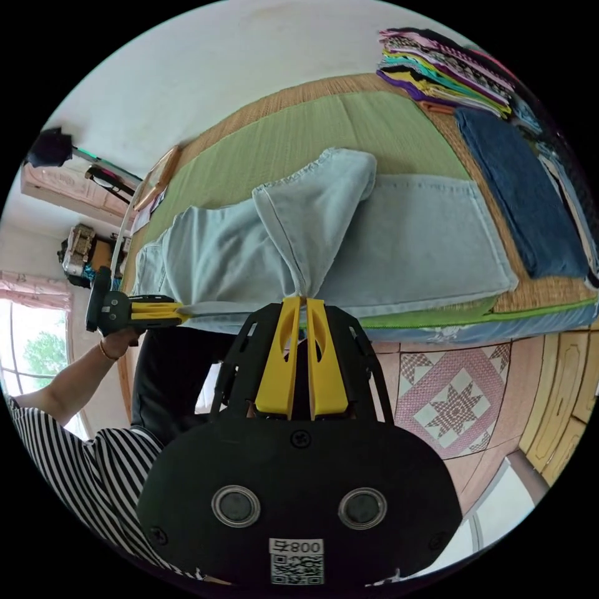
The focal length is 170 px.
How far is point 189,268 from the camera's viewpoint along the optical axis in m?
0.433

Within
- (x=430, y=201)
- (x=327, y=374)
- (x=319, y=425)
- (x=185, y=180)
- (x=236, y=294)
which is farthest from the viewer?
(x=185, y=180)

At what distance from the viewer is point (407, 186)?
0.246 metres

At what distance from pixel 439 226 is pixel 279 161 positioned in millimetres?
398

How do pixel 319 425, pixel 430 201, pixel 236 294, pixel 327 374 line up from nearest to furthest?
pixel 319 425
pixel 327 374
pixel 430 201
pixel 236 294

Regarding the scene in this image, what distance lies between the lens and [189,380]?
0.528m

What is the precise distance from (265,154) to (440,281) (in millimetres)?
532

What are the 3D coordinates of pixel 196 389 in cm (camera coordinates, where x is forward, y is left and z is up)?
(55.2, 40.3, -32.1)

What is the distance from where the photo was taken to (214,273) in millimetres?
383

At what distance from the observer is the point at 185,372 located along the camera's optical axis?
0.520m

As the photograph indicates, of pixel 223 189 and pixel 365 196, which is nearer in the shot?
pixel 365 196

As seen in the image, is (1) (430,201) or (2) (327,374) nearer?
(2) (327,374)

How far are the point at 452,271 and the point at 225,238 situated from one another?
1.531 feet

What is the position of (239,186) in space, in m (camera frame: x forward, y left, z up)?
(0.401, 0.171, 0.328)

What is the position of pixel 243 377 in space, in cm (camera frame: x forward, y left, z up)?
(6.8, 2.5, -3.0)

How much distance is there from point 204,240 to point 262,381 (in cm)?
47.9

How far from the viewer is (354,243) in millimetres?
273

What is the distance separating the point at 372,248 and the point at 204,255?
397mm

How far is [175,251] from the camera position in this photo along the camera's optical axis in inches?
18.36

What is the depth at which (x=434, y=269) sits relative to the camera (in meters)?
0.223

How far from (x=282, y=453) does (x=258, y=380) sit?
3.1cm

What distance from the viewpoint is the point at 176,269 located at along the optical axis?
17.72 inches

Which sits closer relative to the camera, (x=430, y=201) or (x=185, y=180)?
(x=430, y=201)
